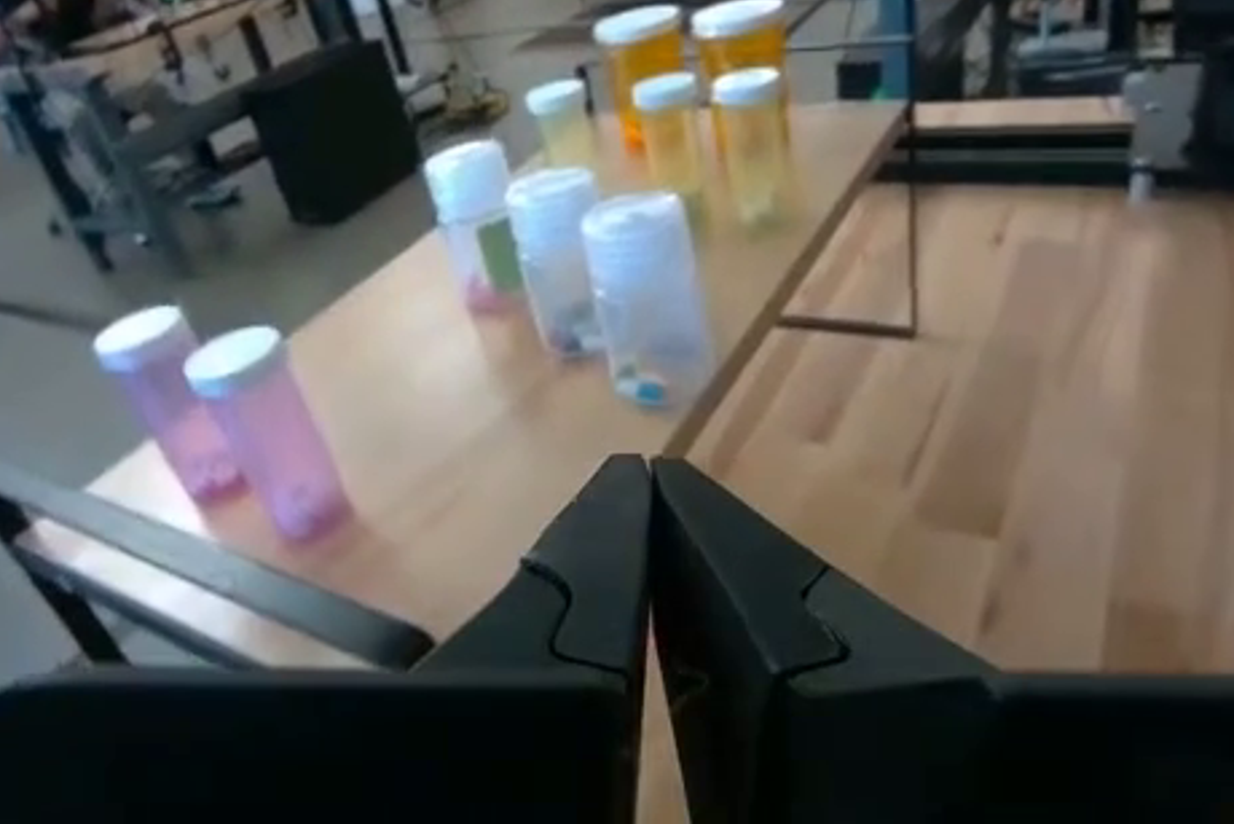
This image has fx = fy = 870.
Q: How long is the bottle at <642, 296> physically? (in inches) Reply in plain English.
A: The maximum extent of the bottle at <642, 296> is roughly 2.6 inches.
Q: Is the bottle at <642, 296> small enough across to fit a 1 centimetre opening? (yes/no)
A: no
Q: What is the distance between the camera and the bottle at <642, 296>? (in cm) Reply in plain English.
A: Relative to the camera, the bottle at <642, 296> sits at a depth of 26.7 centimetres.
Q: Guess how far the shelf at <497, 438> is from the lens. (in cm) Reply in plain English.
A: Looking through the camera, the shelf at <497, 438> is about 28.0 centimetres away.
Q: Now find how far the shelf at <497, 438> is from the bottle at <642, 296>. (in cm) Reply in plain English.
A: The actual distance between the bottle at <642, 296> and the shelf at <497, 438> is close to 6.5 centimetres.
